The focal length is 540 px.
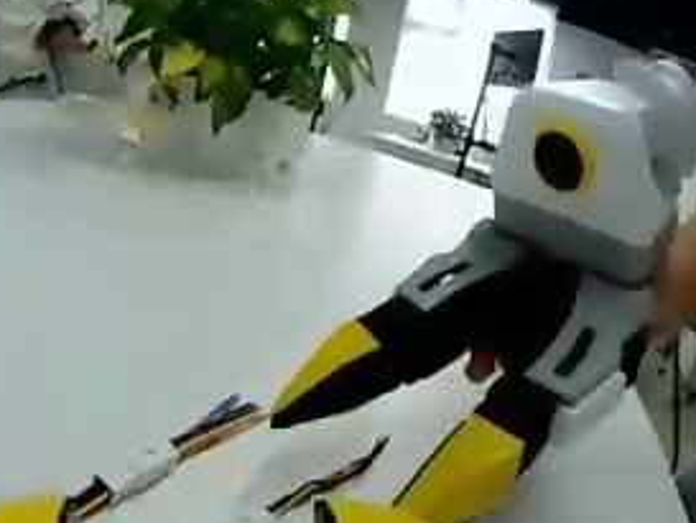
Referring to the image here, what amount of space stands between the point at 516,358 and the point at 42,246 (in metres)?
0.309

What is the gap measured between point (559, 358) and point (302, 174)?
78.1 cm

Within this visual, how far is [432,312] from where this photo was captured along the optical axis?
20.3cm

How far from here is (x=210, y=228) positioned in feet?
1.590

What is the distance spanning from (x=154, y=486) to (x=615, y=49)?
601.7 centimetres

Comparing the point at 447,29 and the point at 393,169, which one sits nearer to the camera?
the point at 393,169

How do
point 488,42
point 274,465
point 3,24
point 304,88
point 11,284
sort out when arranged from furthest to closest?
1. point 488,42
2. point 3,24
3. point 304,88
4. point 11,284
5. point 274,465

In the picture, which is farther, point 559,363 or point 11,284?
point 11,284

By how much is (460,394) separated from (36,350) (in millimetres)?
242

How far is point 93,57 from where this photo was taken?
1211 mm

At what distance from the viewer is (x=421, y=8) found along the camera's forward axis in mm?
5286

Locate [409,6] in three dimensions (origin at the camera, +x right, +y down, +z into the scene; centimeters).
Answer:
(78.5, -267.4, 530.7)

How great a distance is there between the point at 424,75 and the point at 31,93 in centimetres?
471.5

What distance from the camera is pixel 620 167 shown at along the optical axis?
173 millimetres

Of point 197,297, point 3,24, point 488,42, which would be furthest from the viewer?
point 488,42

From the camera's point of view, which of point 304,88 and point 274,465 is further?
point 304,88

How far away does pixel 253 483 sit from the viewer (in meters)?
0.195

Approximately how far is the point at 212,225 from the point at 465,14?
551.3 cm

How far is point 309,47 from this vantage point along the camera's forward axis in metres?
0.668

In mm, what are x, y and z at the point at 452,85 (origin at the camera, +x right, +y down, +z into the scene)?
(1147, -1767, 5299)

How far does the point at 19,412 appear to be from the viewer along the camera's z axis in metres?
0.179

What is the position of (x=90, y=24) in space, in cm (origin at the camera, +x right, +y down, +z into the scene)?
(-64.7, -63.6, 120.1)

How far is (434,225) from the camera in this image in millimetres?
827
